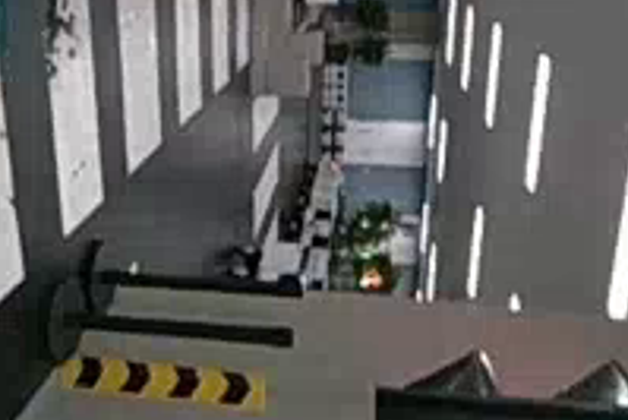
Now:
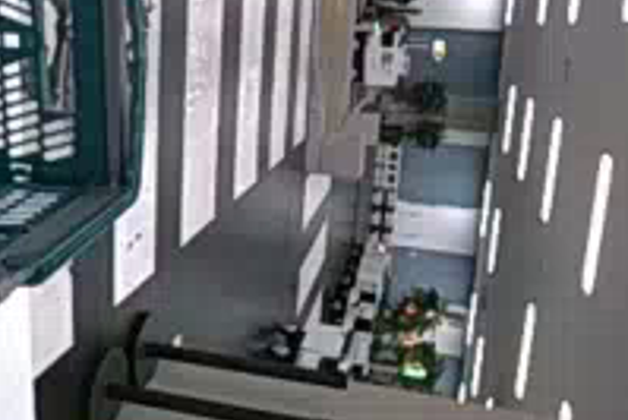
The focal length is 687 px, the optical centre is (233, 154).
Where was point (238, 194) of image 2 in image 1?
[183, 120]
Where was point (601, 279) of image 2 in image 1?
[543, 176]
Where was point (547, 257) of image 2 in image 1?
[492, 161]
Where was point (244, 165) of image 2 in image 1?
[188, 91]
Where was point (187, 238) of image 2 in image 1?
[134, 166]
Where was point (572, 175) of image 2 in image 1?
[513, 78]
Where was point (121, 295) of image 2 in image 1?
[70, 226]
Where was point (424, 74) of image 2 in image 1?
out of view
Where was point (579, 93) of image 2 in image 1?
out of view
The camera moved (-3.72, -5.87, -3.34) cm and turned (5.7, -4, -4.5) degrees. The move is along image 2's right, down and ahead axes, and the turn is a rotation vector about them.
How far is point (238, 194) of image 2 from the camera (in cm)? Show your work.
Match in image 1: (183, 120)
Lens distortion: small
Without the rotation = (183, 120) rotated by (-5.7, 4, 4.5) degrees = (231, 186)
Disparity in y = 186 - 194 = -8 px, too small to triangulate
Estimated depth ≈ 430.3 cm
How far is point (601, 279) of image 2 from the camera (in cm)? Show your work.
Match in image 1: (543, 176)
Lens distortion: small
Without the rotation = (543, 176) rotated by (-5.7, 4, 4.5) degrees = (601, 274)
Disparity in y = 274 - 279 = -5 px, too small to triangulate
Estimated depth ≈ 572.5 cm
